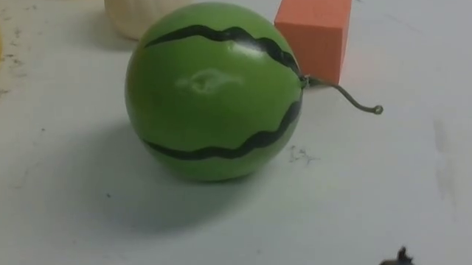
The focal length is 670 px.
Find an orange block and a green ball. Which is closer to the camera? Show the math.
Orange block: at (313, 17), depth ≈ 32.0 cm
Green ball: at (214, 83), depth ≈ 24.8 cm
Depths: 24.8 < 32.0
Answer: green ball
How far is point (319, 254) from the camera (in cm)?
26.5
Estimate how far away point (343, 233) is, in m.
0.27
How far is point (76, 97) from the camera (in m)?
0.35
